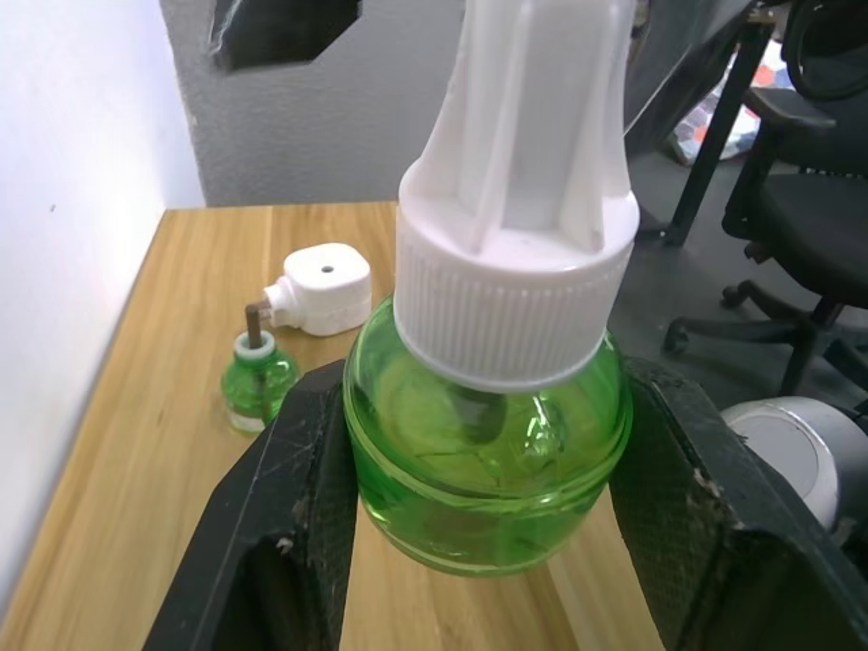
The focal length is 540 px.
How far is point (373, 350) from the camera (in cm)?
7.2
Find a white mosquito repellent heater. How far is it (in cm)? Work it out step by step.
Pixel: (327, 289)
Edge pixels: (266, 289), (372, 289)
Size in pixels = 372 - 266 = 106 px
Real size ≈ 6.9 cm
Depth = focal length × real size / size in pixels = 540 × 6.9 / 106 = 35.2 cm
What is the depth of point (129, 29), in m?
0.451
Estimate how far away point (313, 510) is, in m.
0.060
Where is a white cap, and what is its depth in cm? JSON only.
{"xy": [514, 258], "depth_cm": 5.5}
